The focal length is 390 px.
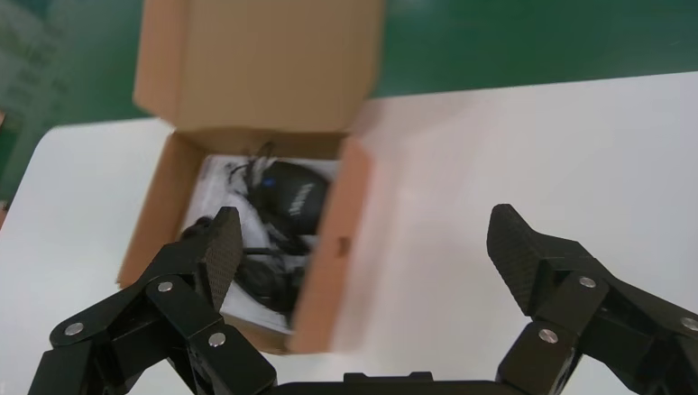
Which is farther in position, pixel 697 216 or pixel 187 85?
pixel 187 85

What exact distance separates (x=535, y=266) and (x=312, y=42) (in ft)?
0.94

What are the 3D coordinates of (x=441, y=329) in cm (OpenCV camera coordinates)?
(6.9, 9.9, 29.5)

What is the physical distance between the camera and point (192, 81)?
0.41m

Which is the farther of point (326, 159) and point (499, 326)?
point (326, 159)

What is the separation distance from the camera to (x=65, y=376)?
74 millimetres

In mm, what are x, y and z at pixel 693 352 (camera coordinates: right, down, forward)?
(70, 31, 80)

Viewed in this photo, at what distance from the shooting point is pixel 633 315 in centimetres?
9.4

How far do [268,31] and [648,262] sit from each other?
35.0 centimetres

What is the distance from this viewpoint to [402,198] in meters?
0.34

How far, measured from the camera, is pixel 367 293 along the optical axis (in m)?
0.33

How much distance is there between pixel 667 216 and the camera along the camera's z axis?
251 millimetres

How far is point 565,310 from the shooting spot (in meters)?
0.09

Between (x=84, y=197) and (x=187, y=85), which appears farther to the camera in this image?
(x=84, y=197)

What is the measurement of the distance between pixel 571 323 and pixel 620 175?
23.2cm

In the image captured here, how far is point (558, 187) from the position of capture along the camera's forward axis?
0.28 meters

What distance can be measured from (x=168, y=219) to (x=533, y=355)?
426 mm

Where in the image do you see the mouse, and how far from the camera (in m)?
(294, 197), 0.343 m
